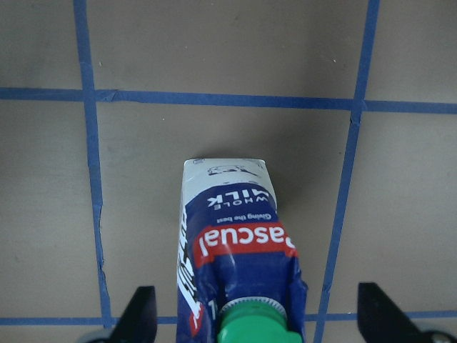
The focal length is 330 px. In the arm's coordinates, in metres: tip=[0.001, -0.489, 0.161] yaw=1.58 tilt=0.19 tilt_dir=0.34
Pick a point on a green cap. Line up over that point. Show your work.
Green cap: pixel (250, 321)
Where the gripper would land: (255, 293)
Offset right in the image ~ -0.005 m
Offset up in the image ~ 0.004 m
Image right, in the arm's axes = (cos(yaw), sin(yaw)) = (cos(1.58), sin(1.58)) = (-0.009, 1.000)
Image up, in the arm's axes = (-sin(yaw), cos(yaw)) = (-1.000, -0.009)
Move = offset right * image right + offset up * image up = -0.005 * (-0.009, 1.000) + 0.004 * (-1.000, -0.009) = (-0.004, -0.005) m
Target = tip + move = (0.001, -0.489) + (-0.004, -0.005) = (-0.003, -0.494) m
Length of the move = sqrt((-0.004)**2 + (-0.005)**2) = 0.006 m
Lined up to begin with (within 0.02 m)? 0.006 < 0.02, so yes
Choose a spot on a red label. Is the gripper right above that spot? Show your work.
Red label: pixel (251, 237)
Where the gripper would land: (255, 293)
Offset right in the image ~ -0.002 m
Offset up in the image ~ 0.029 m
Image right, in the arm's axes = (cos(yaw), sin(yaw)) = (cos(1.58), sin(1.58)) = (-0.009, 1.000)
Image up, in the arm's axes = (-sin(yaw), cos(yaw)) = (-1.000, -0.009)
Move = offset right * image right + offset up * image up = -0.002 * (-0.009, 1.000) + 0.029 * (-1.000, -0.009) = (-0.029, -0.002) m
Target = tip + move = (0.001, -0.489) + (-0.029, -0.002) = (-0.028, -0.491) m
Length of the move = sqrt((-0.029)**2 + (-0.002)**2) = 0.029 m
Lined up (within 0.02 m)? 0.029 >= 0.02, so no
